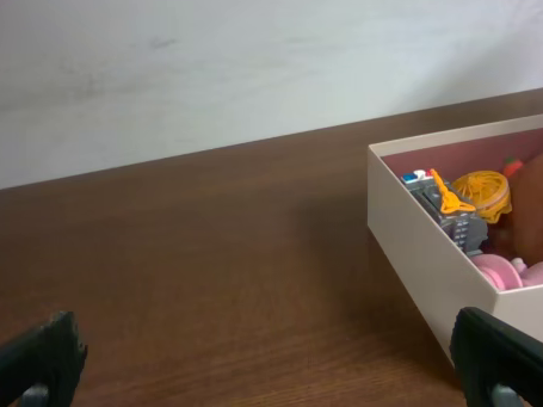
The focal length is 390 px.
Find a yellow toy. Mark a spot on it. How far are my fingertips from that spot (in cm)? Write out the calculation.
Where the fingertips would meet: pixel (267, 330), depth ≈ 9.5 cm
Yellow toy: pixel (482, 185), depth ≈ 33.1 cm
Ahead = object depth - fingertip depth = 33.1 - 9.5 = 23.6 cm
Right of the fingertips ≈ 18.3 cm
Down from the fingertips ≈ -4.0 cm
Total distance = sqrt(ahead^2 + right^2 + down^2) = sqrt(23.6^2 + 18.3^2 + (-4.0)^2) = 30.1 cm
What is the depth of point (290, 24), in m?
0.556
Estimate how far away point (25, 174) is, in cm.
60.0
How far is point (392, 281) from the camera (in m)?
0.335
